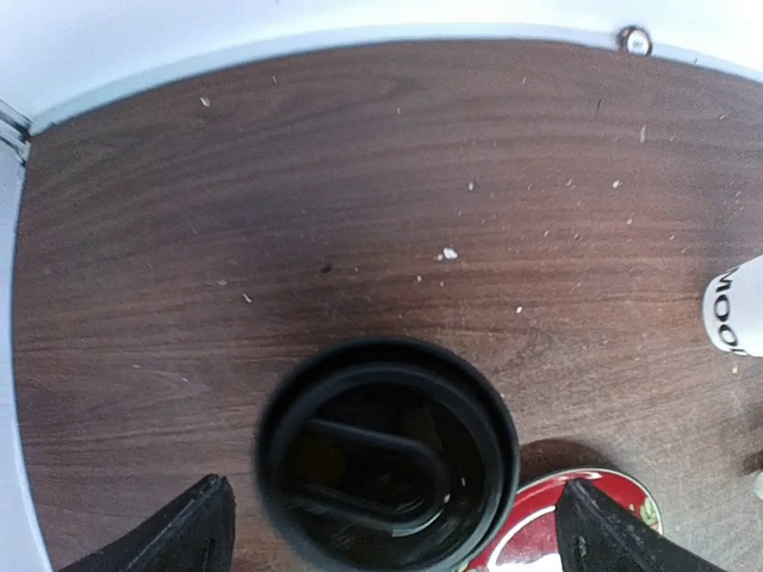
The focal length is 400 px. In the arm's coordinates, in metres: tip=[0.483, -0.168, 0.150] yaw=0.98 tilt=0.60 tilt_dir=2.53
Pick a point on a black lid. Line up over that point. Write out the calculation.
Black lid: at (388, 453)
Spot straight below the gripper: (395, 485)
Offset right in the picture ~ -0.003 m
Offset up in the picture ~ 0.011 m
Picture right, in the arm's axes = (cos(yaw), sin(yaw)) = (cos(0.98), sin(0.98)) = (0.557, 0.830)
Picture up, in the arm's axes = (-sin(yaw), cos(yaw)) = (-0.830, 0.557)
Move = offset right * picture right + offset up * picture up = -0.003 * (0.557, 0.830) + 0.011 * (-0.830, 0.557) = (-0.011, 0.004) m
Target = tip + move = (0.483, -0.168) + (-0.011, 0.004) = (0.472, -0.164) m
Length of the move = sqrt((-0.011)**2 + 0.004**2) = 0.012 m
Lined up already (within 0.02 m)? 0.012 < 0.02, so yes
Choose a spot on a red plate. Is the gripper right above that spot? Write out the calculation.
Red plate: at (522, 547)
Spot straight below the gripper: (395, 485)
Offset right in the picture ~ 0.080 m
Offset up in the picture ~ -0.078 m
Picture right, in the arm's axes = (cos(yaw), sin(yaw)) = (cos(0.98), sin(0.98)) = (0.557, 0.830)
Picture up, in the arm's axes = (-sin(yaw), cos(yaw)) = (-0.830, 0.557)
Move = offset right * picture right + offset up * picture up = 0.080 * (0.557, 0.830) + (-0.078) * (-0.830, 0.557) = (0.109, 0.023) m
Target = tip + move = (0.483, -0.168) + (0.109, 0.023) = (0.592, -0.145) m
Length of the move = sqrt(0.109**2 + 0.023**2) = 0.111 m
Lined up (within 0.02 m)? 0.111 >= 0.02, so no
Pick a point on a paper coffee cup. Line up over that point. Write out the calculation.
Paper coffee cup: at (732, 303)
Spot straight below the gripper: (395, 485)
Offset right in the picture ~ 0.231 m
Offset up in the picture ~ 0.070 m
Picture right, in the arm's axes = (cos(yaw), sin(yaw)) = (cos(0.98), sin(0.98)) = (0.557, 0.830)
Picture up, in the arm's axes = (-sin(yaw), cos(yaw)) = (-0.830, 0.557)
Move = offset right * picture right + offset up * picture up = 0.231 * (0.557, 0.830) + 0.070 * (-0.830, 0.557) = (0.071, 0.231) m
Target = tip + move = (0.483, -0.168) + (0.071, 0.231) = (0.554, 0.063) m
Length of the move = sqrt(0.071**2 + 0.231**2) = 0.242 m
Lined up already (within 0.02 m)? 0.242 >= 0.02, so no
